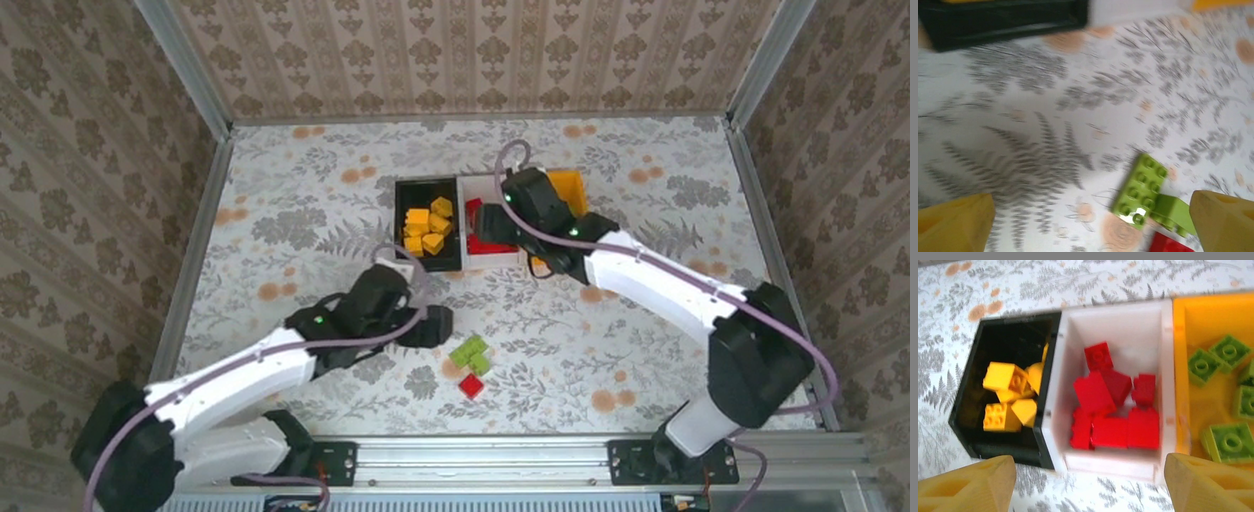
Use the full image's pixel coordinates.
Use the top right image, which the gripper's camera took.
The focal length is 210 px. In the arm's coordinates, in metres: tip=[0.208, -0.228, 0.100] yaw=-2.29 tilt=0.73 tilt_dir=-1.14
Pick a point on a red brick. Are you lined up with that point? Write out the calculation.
Red brick: pixel (1172, 244)
Where the gripper would land if it went straight down: (1056, 187)
Error right in the image ≈ 0.103 m
Error up in the image ≈ -0.054 m
Image right, in the arm's axes = (cos(yaw), sin(yaw)) = (cos(-2.29), sin(-2.29)) = (-0.659, -0.752)
Image up, in the arm's axes = (-sin(yaw), cos(yaw)) = (0.752, -0.659)
Move = error right × image right + error up × image up = 0.103 × (-0.659, -0.752) + (-0.054) × (0.752, -0.659) = (-0.108, -0.042) m
Target = tip + move = (0.208, -0.228) + (-0.108, -0.042) = (0.100, -0.270) m
Length of the move = √((-0.108)² + (-0.042)²) = 0.116 m
Lined up (within 0.02 m)? 0.116 ≥ 0.02, so no
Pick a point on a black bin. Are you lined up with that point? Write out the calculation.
Black bin: pixel (1001, 21)
Where the gripper would land if it went straight down: (1056, 187)
Error right in the image ≈ -0.048 m
Error up in the image ≈ 0.120 m
Image right, in the arm's axes = (cos(yaw), sin(yaw)) = (cos(-2.29), sin(-2.29)) = (-0.659, -0.752)
Image up, in the arm's axes = (-sin(yaw), cos(yaw)) = (0.752, -0.659)
Move = error right × image right + error up × image up = -0.048 × (-0.659, -0.752) + 0.120 × (0.752, -0.659) = (0.122, -0.043) m
Target = tip + move = (0.208, -0.228) + (0.122, -0.043) = (0.330, -0.271) m
Length of the move = √(0.122² + (-0.043)²) = 0.129 m
Lined up (within 0.02 m)? 0.129 ≥ 0.02, so no
